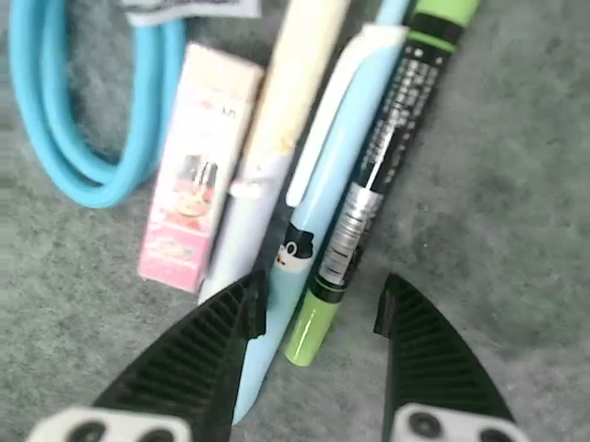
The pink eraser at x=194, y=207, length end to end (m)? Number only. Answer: 0.059
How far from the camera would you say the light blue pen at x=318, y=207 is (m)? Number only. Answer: 0.111
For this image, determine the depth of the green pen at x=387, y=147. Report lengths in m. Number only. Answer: 0.105
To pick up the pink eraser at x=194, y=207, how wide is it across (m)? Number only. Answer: 0.016
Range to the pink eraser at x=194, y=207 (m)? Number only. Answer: 0.101
